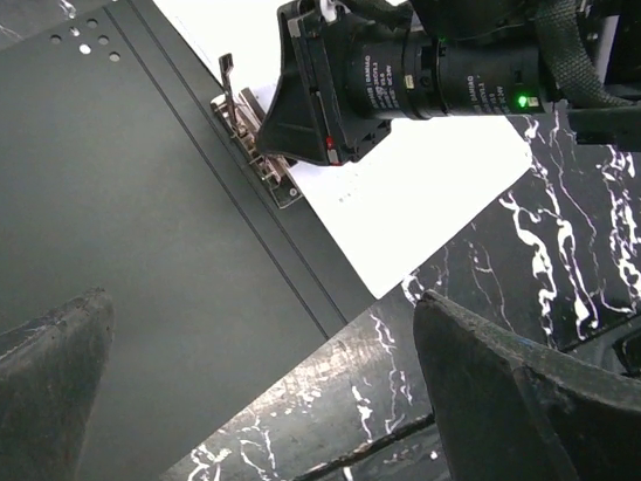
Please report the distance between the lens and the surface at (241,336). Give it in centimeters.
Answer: Approx. 37 cm
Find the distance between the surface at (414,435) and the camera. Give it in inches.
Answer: Approx. 16 in
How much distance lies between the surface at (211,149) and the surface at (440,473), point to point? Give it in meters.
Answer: Approx. 0.32 m
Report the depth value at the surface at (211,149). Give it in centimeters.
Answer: Approx. 38 cm
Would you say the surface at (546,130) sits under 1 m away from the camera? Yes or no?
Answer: Yes
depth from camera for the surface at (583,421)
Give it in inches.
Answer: Approx. 3 in
